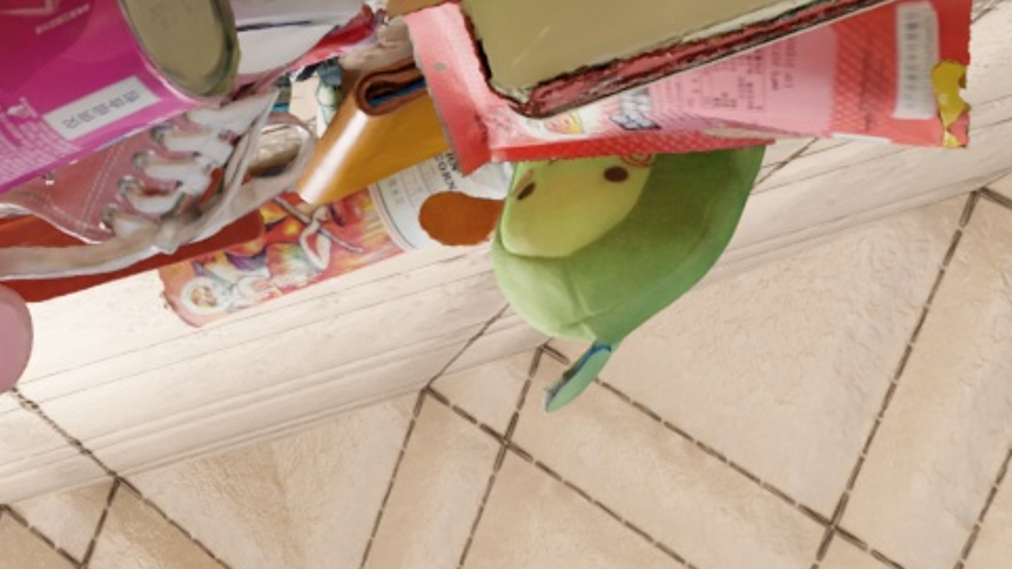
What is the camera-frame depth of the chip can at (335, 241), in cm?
104.2
